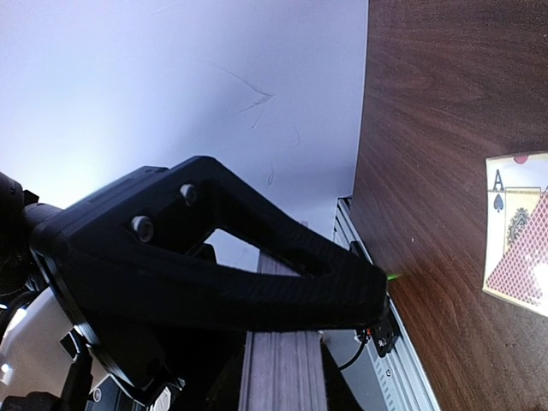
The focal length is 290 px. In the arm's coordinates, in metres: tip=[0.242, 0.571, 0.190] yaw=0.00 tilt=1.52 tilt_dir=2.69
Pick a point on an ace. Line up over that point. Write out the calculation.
Ace: at (505, 205)
Where the gripper would land: right of the picture
Offset right in the picture ≈ -0.042 m
Offset up in the picture ≈ 0.052 m
Picture right, in the arm's axes = (cos(yaw), sin(yaw)) = (cos(0.00), sin(0.00)) = (1.000, 0.000)
Picture up, in the arm's axes = (-sin(yaw), cos(yaw)) = (0.000, 1.000)
Move = offset right · picture right + offset up · picture up = -0.042 · (1.000, 0.000) + 0.052 · (0.000, 1.000) = (-0.042, 0.052) m
Target = tip + move = (0.242, 0.571) + (-0.042, 0.052) = (0.200, 0.623) m
Length of the move = √((-0.042)² + 0.052²) = 0.067 m
Lined up to begin with (within 0.02 m)? 0.067 ≥ 0.02, so no
